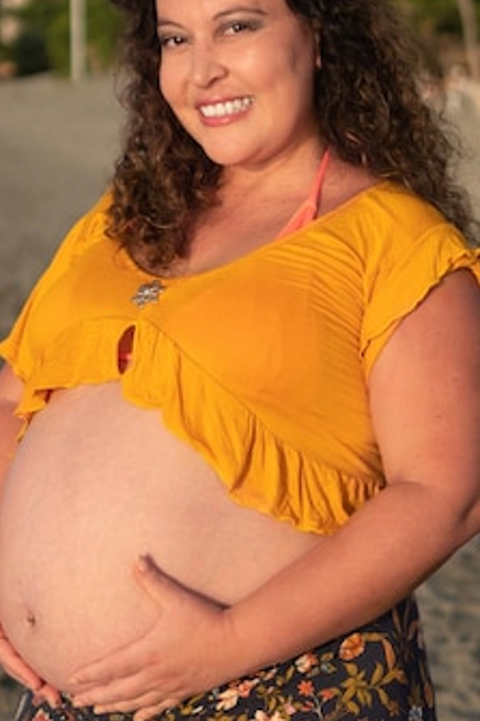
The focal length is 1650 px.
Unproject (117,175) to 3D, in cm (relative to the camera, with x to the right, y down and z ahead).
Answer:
(-16, -25, 223)

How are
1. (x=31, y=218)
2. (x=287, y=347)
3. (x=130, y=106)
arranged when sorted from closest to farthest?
(x=287, y=347) < (x=130, y=106) < (x=31, y=218)

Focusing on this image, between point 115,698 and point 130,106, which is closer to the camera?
point 115,698

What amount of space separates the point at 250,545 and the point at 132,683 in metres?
0.21

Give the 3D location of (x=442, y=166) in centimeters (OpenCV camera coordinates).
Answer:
(26, -25, 211)

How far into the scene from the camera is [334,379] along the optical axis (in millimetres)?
1874

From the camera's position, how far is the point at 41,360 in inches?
82.9

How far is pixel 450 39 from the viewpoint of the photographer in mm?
42677

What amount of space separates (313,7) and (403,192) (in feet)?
0.83

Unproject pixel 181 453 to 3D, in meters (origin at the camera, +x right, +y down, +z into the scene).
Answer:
(-0.07, 0.11, 1.92)

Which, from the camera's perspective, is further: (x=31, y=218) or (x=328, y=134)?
(x=31, y=218)

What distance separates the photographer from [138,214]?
6.93ft

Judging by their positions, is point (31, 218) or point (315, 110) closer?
point (315, 110)

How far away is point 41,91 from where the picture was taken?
60541 mm

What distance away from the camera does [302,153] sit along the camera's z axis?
2067 mm

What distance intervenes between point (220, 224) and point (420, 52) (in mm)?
381

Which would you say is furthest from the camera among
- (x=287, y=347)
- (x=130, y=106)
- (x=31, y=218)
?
(x=31, y=218)

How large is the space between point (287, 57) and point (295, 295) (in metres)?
0.32

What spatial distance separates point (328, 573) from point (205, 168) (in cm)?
63

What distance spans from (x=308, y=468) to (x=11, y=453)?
547 mm

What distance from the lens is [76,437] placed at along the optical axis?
2.04 meters

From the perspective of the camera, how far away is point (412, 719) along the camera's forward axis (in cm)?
193

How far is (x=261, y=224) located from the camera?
6.69ft
